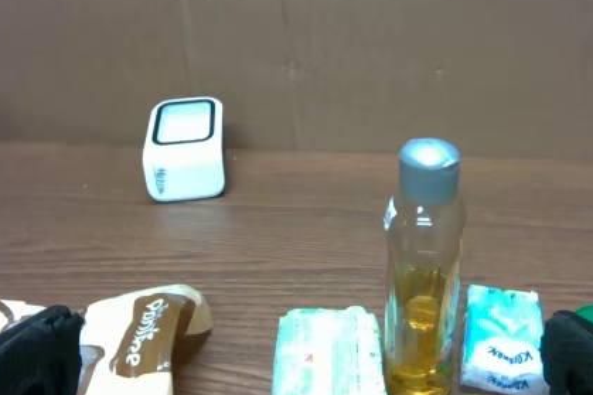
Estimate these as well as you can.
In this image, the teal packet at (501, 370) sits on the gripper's right.
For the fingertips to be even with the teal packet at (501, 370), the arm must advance 13cm.
